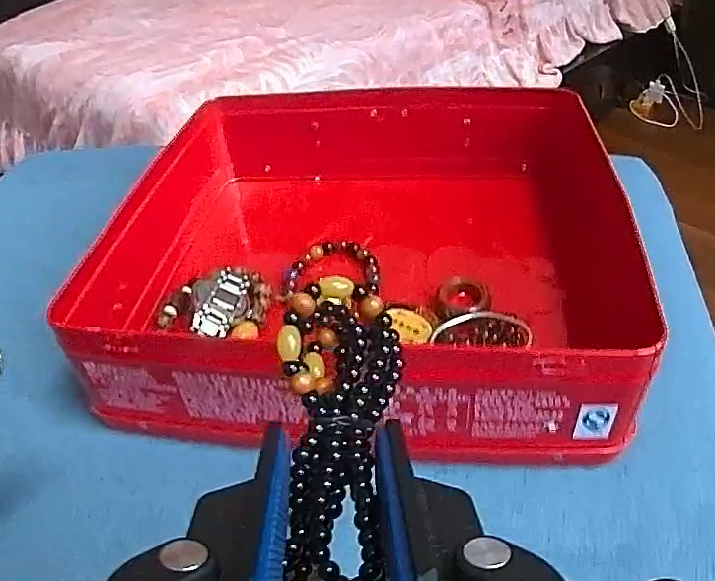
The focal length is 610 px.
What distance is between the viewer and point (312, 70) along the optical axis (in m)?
0.792

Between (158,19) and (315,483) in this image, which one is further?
(158,19)

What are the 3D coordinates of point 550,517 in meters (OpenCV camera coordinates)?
(0.075, 0.087, 0.214)

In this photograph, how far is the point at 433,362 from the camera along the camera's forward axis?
201 millimetres

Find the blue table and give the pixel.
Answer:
[707,480]

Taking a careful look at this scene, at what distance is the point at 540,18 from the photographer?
3.769ft

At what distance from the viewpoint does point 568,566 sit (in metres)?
0.197

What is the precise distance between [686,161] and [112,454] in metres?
1.559

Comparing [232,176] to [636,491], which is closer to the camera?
[636,491]

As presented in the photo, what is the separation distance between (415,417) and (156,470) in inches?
4.51

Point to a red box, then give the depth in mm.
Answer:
(628, 244), 239 mm

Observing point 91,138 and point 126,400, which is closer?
point 126,400

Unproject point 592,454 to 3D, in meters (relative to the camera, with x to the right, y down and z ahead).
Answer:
(0.093, 0.065, 0.222)

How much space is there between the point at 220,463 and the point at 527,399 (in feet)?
0.424

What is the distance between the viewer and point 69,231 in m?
0.400

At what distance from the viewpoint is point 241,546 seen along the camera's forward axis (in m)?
0.079

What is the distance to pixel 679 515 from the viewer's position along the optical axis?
205 mm

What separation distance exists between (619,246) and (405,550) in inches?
8.27

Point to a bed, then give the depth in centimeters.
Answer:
(293, 27), 90.2 centimeters

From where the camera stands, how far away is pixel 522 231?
355 mm

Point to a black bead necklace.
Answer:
[342, 401]
